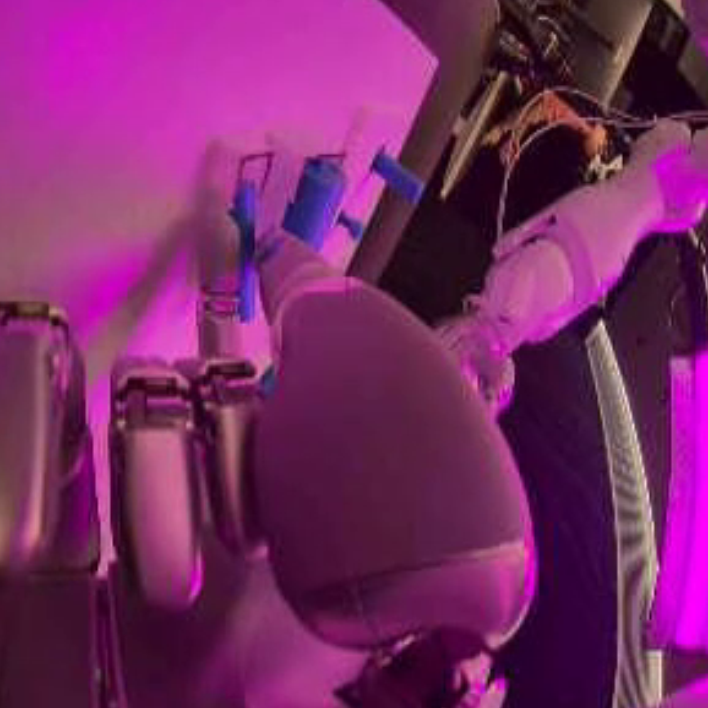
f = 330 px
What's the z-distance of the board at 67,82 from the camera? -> roughly 44mm
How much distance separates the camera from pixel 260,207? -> roughly 128mm
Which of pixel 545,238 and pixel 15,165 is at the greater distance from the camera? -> pixel 545,238
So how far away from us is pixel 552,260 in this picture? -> roughly 363mm
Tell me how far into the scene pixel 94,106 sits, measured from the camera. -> roughly 54mm
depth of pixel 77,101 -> roughly 49mm
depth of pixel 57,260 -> roughly 66mm
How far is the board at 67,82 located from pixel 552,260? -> roughly 443mm
